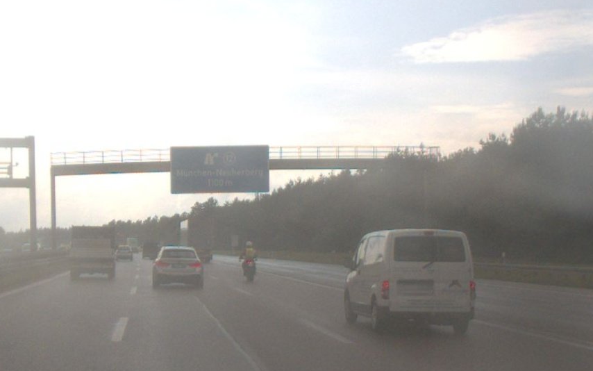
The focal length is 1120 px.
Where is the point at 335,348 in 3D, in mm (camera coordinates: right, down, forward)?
(642, 2595, 18810)

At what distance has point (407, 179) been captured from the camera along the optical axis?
18.9 metres

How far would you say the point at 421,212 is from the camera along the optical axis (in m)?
19.2

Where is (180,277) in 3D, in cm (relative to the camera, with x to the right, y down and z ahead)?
(-402, 305, 3875)

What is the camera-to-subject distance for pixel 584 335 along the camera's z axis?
64.6ft

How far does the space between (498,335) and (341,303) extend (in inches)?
103

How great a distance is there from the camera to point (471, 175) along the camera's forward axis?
19.0m

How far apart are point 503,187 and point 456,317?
2.21 meters

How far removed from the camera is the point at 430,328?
1887cm

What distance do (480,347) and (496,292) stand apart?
3.02ft

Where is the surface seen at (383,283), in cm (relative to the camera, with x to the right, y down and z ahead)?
(145, 156, 1898)

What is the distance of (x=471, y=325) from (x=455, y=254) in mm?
1155

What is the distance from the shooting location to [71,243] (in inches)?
1960

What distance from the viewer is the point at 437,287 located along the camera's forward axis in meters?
19.1

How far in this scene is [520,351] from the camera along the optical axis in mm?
18924

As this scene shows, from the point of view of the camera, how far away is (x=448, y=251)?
62.9 feet
